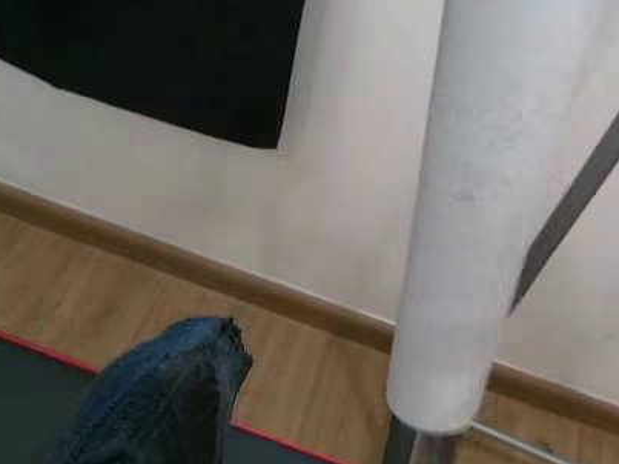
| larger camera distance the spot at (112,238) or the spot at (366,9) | spot at (112,238) |
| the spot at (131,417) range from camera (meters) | 0.069 |
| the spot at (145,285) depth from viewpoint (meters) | 0.930 |
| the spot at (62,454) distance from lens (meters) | 0.075 |
